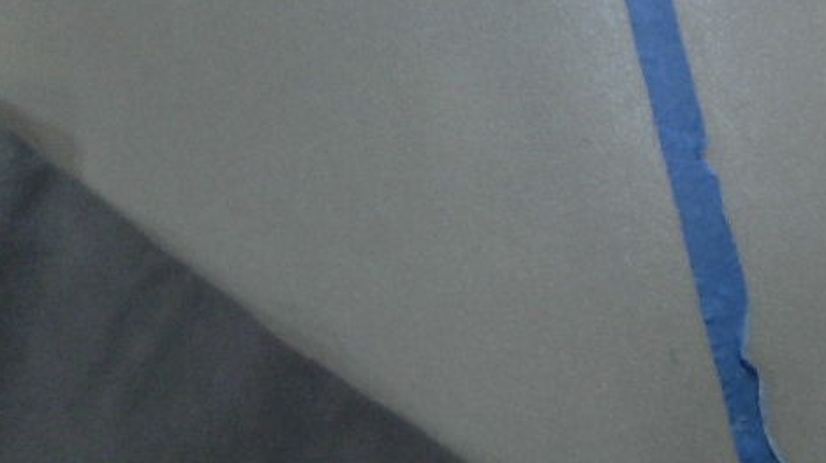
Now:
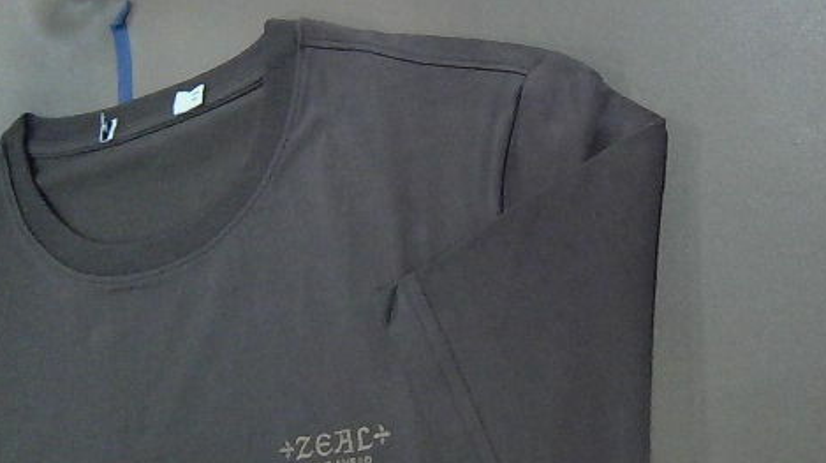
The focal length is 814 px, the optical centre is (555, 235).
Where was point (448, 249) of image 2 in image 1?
out of view
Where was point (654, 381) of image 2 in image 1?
out of view
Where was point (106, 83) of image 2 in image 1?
out of view
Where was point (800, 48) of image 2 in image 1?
[379, 125]
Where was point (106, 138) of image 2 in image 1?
out of view
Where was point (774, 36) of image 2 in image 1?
[338, 97]
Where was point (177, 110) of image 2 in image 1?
out of view
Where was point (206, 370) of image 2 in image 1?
out of view
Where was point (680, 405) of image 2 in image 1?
out of view
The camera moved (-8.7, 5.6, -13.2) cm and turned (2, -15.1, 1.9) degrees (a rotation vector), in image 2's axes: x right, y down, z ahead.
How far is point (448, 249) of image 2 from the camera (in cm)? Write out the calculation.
Match in image 1: out of view, so can't triangulate
Depth by eye ~ 34.8 cm
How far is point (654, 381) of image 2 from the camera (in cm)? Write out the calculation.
Match in image 1: out of view, so can't triangulate
Depth by eye ~ 31.0 cm
